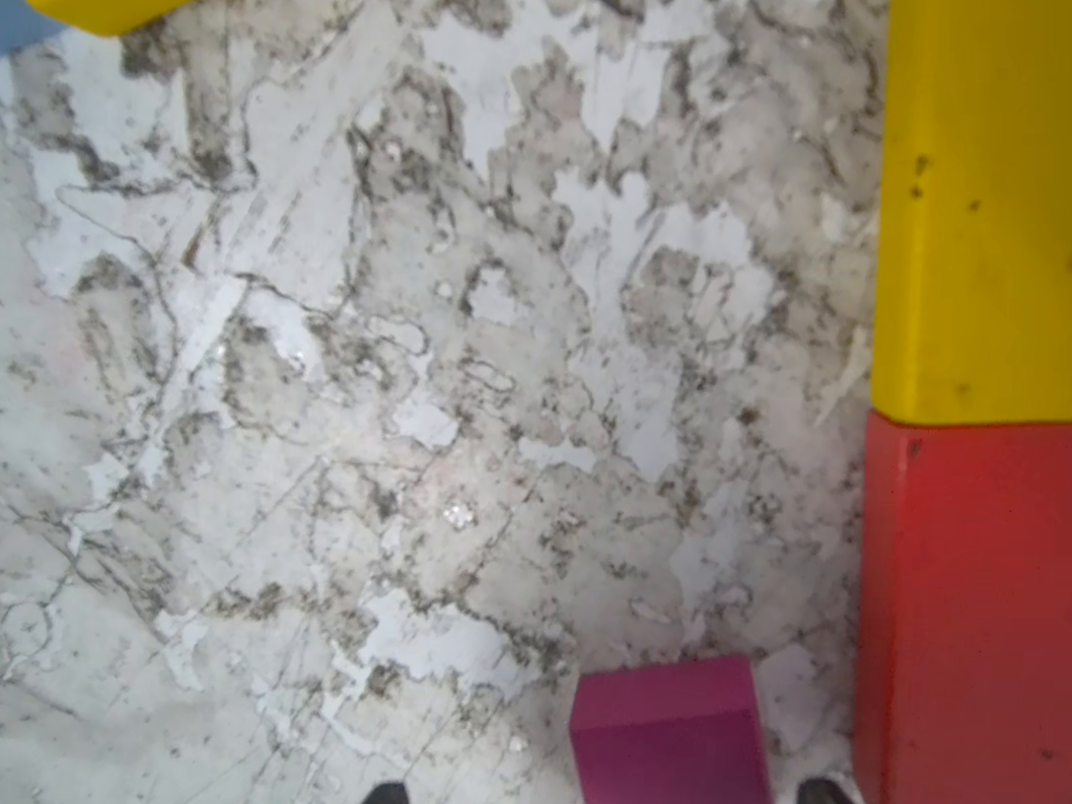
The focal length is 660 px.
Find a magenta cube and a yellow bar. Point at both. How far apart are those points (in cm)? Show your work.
Magenta cube: pixel (674, 782), depth ~ 10.4 cm
Yellow bar: pixel (1028, 136), depth ~ 7.9 cm
Offset in the image plane ~ 9.2 cm
Depth offset = 10.4 - 7.9 = 2.5 cm
Total distance = sqrt(offset in the image plane**2 + depth offset**2) = sqrt(9.2**2 + 2.5**2) = 9.5 cm
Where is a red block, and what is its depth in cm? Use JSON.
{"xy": [988, 618], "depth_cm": 9.3}
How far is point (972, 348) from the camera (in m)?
0.085
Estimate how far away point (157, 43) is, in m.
0.101
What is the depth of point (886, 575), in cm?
9.7
